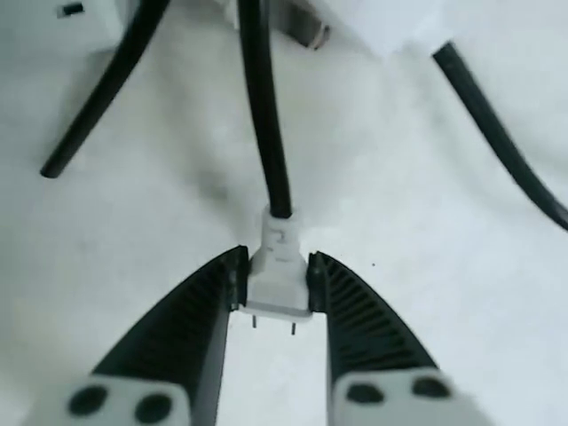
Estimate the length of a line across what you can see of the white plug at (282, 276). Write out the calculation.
Actual size ≈ 3.1 cm
Opposite edges: (275, 317), (294, 213)
Size in pixels = sqrt((294 - 275)^2 + (317 - 213)^2) = 106 px
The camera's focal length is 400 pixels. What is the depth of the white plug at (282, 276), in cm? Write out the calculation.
Distance from the camera = focal length * actual size / size in pixels = 400 * 3.1 / 106 = 11.7 cm
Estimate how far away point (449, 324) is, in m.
0.151
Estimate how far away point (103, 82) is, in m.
0.105
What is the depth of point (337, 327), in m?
0.095
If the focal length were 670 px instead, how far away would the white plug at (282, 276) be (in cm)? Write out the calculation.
Distance from the camera = focal length * actual size / size in pixels = 670 * 3.1 / 106 = 19.6 cm
